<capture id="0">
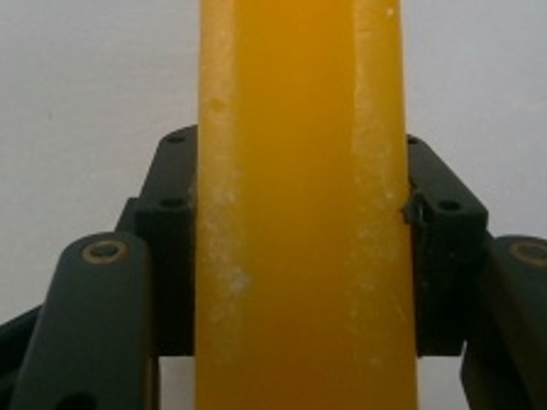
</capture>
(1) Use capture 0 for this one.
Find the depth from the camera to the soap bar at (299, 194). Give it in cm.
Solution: 8.1 cm
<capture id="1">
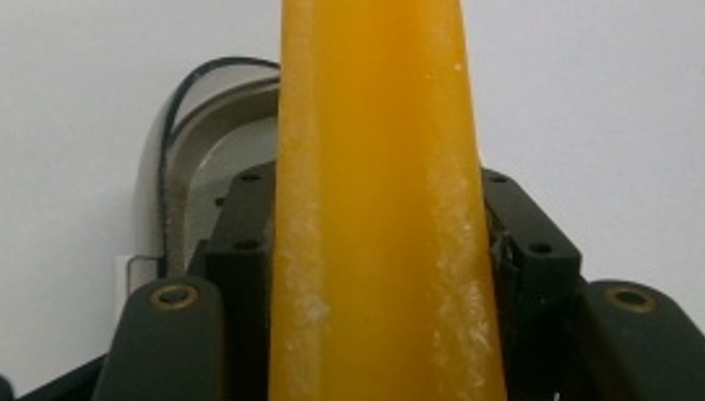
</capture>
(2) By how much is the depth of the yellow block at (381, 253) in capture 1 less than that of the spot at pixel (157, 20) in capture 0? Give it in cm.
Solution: 7.1 cm
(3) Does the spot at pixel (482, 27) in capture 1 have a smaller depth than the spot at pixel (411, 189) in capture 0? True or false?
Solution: false
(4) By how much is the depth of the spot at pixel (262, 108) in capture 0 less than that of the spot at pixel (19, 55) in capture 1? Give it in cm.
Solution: 9.5 cm
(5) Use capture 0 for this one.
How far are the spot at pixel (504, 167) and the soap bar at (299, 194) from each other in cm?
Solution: 10.3 cm
